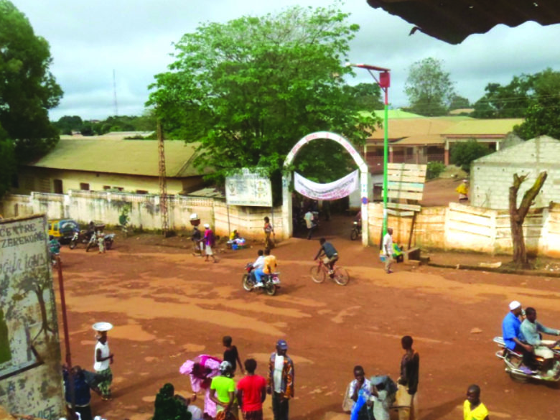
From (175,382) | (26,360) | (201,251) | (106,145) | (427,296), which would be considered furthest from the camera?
(106,145)

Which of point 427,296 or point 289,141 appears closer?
point 427,296

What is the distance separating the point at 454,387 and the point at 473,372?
689mm

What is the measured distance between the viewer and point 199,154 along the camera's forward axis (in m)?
32.2

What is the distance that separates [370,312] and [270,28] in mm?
15109

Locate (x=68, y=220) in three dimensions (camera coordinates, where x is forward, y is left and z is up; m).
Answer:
(27.97, 9.34, -0.44)

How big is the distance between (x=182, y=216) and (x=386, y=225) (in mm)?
10244

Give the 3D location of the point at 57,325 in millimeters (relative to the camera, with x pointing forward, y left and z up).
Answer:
(8770, 3088, -1601)

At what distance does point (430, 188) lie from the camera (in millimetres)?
39509

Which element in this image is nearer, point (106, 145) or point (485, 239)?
point (485, 239)

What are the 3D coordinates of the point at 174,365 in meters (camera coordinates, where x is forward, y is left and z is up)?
(11.67, 1.94, -2.88)

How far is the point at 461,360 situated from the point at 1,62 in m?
33.2

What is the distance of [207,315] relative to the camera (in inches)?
588

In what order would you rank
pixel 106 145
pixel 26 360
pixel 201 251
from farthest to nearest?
pixel 106 145
pixel 201 251
pixel 26 360

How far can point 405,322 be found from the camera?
13576 millimetres

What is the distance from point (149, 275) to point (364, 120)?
11377mm

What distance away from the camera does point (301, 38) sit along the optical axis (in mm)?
25817

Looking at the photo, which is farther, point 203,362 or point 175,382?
point 175,382

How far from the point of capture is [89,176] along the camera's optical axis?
35.8m

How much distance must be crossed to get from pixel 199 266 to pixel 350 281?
5890 millimetres

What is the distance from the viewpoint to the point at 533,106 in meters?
34.5

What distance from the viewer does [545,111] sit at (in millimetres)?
33371

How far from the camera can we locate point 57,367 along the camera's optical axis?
8.67 m
